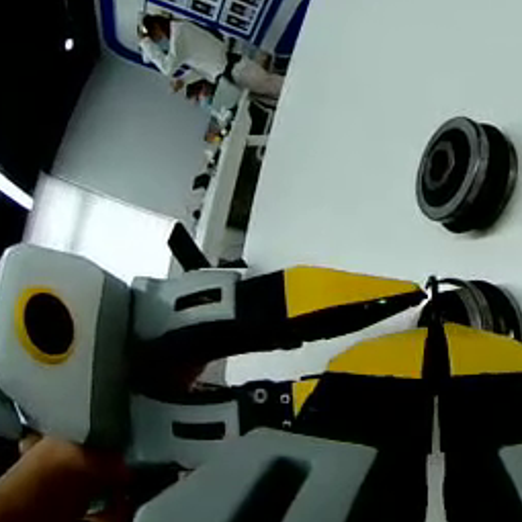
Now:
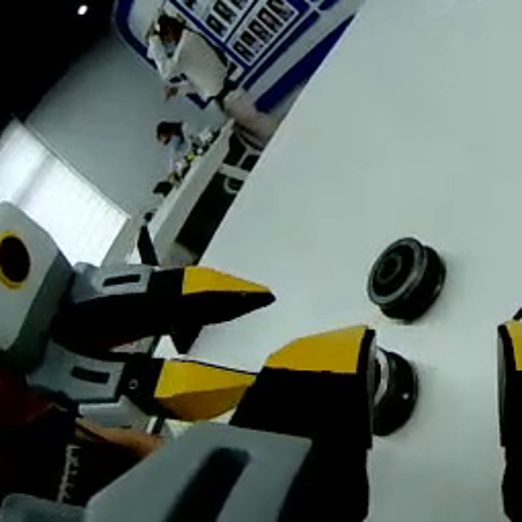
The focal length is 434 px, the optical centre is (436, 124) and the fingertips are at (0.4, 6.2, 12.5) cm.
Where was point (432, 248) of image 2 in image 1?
[491, 125]
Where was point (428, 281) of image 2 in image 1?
[497, 169]
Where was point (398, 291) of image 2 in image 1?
[458, 194]
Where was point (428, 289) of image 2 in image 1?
[500, 180]
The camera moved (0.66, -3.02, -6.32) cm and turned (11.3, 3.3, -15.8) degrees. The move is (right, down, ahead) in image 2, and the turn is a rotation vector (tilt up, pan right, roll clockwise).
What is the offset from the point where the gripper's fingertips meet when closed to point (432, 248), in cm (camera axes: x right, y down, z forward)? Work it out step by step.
In image 1: (491, 125)
Lens distortion: too large to triangulate
Estimated depth ≈ 22.5 cm
Right of the camera ≈ -0.2 cm
Down from the camera ≈ 6.6 cm
From the fingertips = (right, down, depth) - fingertips = (-0.2, 6.6, 22.5) - (0.4, 6.2, 12.5) = (-0.6, 0.4, 10.0) cm
Between the fingers? no
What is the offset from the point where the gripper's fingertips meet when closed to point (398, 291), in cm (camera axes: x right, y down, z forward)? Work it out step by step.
In image 1: (458, 194)
Lens distortion: small
With the camera's turn undone = (458, 194) rotated by (-11.3, -3.3, 15.8) degrees = (401, 285)
Disparity in y = 285 - 291 = -6 px, too small to triangulate
Estimated depth ≈ 20.5 cm
Right of the camera ≈ -1.9 cm
Down from the camera ≈ 8.3 cm
From the fingertips = (right, down, depth) - fingertips = (-1.9, 8.3, 20.5) - (0.4, 6.2, 12.5) = (-2.3, 2.1, 8.0) cm
Between the fingers? no
